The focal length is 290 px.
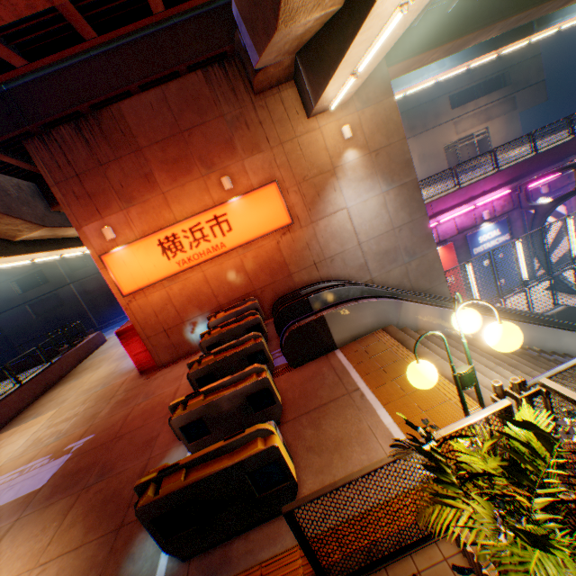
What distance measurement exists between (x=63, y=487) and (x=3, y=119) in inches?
427

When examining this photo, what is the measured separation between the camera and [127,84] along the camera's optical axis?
9312 mm

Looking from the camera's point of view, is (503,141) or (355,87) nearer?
(355,87)

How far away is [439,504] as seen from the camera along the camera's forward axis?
240cm

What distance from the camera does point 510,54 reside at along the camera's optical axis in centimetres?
3494

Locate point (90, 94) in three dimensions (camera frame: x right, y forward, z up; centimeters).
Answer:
(-633, 923, 621)

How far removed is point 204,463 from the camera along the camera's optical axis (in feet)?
12.5

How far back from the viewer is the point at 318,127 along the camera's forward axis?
1031 centimetres

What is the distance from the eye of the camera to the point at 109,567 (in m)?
4.23

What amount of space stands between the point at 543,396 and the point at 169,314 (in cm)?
1075

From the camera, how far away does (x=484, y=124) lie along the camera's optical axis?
36281 millimetres

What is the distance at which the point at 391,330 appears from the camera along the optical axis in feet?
23.4

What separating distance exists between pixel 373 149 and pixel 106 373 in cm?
1525

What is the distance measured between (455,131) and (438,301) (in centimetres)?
3698

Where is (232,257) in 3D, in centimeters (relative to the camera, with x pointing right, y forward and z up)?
(-209, 1085, 114)

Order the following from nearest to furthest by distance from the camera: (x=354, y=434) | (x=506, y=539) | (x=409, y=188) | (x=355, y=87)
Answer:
1. (x=506, y=539)
2. (x=354, y=434)
3. (x=355, y=87)
4. (x=409, y=188)

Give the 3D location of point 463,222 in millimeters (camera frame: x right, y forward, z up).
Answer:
(10014, 16391, 3714)

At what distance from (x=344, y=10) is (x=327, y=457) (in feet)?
27.0

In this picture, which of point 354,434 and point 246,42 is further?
point 246,42

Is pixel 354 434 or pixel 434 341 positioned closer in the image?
pixel 354 434

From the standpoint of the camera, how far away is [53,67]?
8945 mm

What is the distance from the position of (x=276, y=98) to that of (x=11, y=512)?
13.4m

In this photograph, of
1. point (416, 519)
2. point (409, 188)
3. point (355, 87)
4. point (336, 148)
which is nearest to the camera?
point (416, 519)
